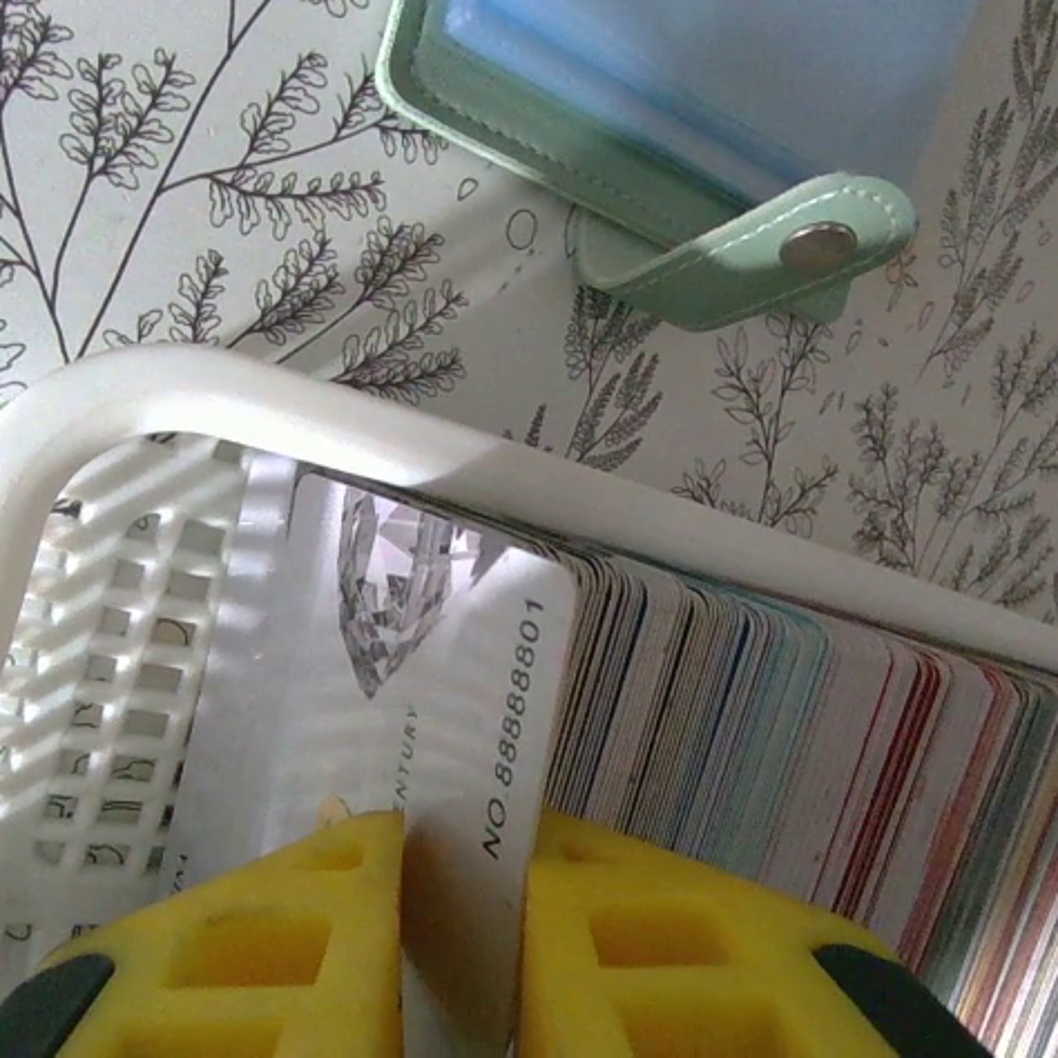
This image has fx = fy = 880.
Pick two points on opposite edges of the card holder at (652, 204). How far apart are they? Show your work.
Real size ≈ 7.4 cm
Edge pixels: (377, 74), (849, 282)
Size in the image = √((849 − 377)² + (282 − 74)²) = 516 px
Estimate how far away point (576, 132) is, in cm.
13.3
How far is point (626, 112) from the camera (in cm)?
13.4
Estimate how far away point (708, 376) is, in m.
0.169
